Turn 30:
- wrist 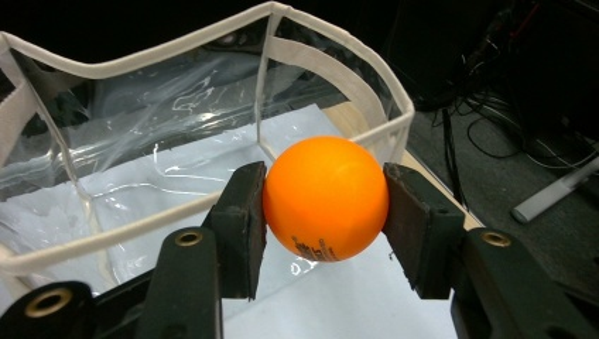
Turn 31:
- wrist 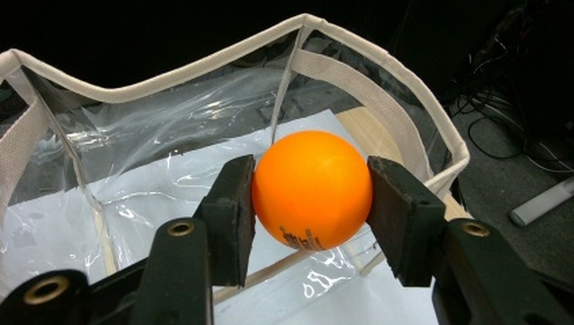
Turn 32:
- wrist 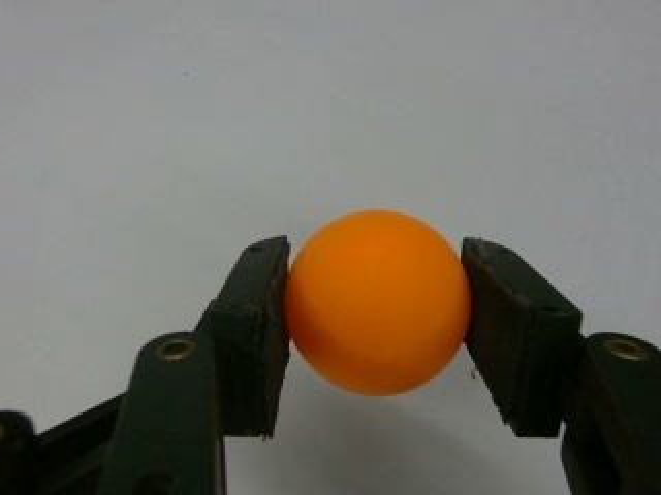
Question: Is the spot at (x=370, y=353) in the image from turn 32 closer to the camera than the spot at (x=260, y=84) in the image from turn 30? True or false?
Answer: true

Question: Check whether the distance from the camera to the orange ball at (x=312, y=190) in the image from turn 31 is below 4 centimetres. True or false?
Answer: false

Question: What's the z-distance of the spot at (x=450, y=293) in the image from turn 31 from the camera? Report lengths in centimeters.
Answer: 6.3 centimetres

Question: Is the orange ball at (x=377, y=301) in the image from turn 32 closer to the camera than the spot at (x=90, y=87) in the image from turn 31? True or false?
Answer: true

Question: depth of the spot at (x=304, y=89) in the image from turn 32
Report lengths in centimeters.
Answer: 21.9 centimetres

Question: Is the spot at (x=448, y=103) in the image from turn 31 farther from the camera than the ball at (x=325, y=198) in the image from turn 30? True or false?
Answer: true

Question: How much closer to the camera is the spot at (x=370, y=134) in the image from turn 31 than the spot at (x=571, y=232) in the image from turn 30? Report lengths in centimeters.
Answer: 74.2 centimetres

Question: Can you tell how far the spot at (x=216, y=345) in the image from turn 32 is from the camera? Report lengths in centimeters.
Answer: 7.0 centimetres

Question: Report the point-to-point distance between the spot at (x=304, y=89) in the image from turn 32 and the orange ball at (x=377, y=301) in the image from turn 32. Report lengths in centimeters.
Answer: 16.8 centimetres

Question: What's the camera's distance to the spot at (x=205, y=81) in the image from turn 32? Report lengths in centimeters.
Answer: 21.9 centimetres

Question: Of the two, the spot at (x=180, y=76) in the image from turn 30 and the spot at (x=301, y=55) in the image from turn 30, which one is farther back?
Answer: the spot at (x=301, y=55) in the image from turn 30

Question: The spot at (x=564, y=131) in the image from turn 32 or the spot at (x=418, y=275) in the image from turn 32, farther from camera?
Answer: the spot at (x=564, y=131) in the image from turn 32

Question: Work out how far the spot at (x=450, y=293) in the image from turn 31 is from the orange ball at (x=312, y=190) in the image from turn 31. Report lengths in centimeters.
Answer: 3.7 centimetres

